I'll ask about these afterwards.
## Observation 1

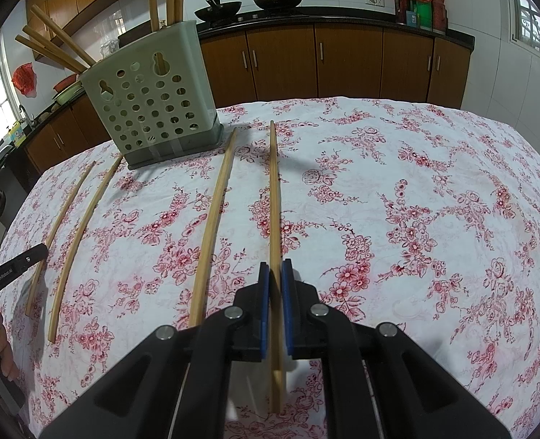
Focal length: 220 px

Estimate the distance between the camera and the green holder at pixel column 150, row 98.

The green holder at pixel column 150, row 98 sits about 17.7 cm away.

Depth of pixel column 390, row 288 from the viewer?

About 11.4 cm from the camera.

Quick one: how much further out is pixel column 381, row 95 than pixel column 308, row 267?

102.0 cm behind.

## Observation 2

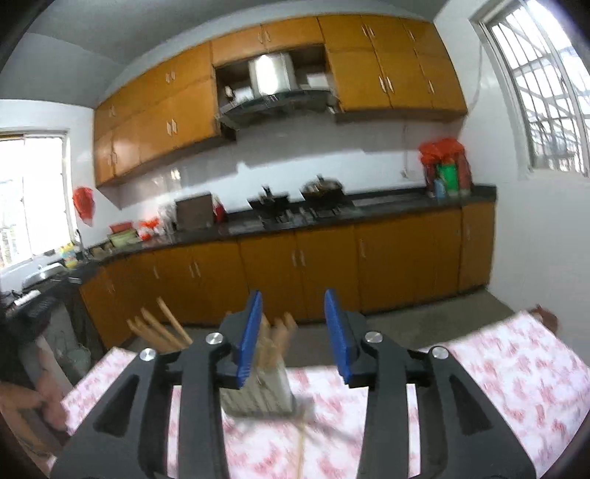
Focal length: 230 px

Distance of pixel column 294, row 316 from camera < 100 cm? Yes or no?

No.

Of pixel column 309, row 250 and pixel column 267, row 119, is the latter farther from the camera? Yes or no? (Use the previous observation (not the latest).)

Yes.

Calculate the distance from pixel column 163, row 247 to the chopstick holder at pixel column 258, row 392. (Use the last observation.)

Roughly 158.0 cm in a straight line.

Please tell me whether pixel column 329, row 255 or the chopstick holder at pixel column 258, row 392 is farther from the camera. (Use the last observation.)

My answer is pixel column 329, row 255.

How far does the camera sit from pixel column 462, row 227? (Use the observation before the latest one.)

It's roughly 12.8 cm from the lens.

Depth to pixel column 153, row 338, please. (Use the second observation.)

It's roughly 22.0 cm from the lens.

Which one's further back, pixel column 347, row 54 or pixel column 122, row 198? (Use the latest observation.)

That would be pixel column 122, row 198.

